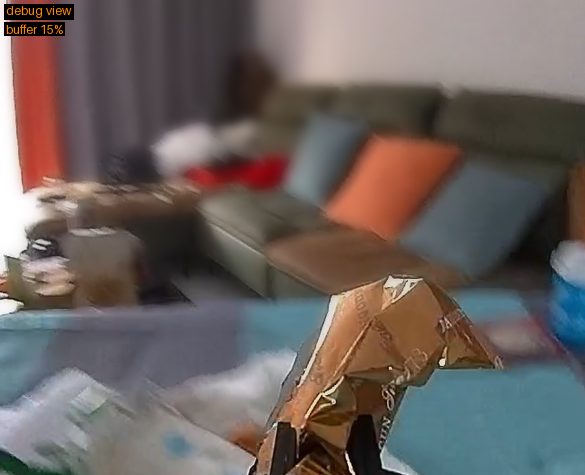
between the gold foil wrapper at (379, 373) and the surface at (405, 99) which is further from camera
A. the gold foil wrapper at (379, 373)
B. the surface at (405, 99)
B.
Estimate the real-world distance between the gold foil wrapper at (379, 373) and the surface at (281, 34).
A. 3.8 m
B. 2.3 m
A.
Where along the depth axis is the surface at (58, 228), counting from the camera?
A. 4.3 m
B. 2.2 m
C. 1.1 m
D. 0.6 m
B.
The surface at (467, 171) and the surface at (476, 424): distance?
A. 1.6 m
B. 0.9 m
A.
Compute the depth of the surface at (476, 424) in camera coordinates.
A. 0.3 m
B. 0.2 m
A.
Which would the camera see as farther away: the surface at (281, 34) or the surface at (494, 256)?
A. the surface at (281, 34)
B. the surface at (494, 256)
A.
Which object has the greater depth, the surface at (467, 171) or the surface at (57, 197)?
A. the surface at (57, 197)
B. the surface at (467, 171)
A.
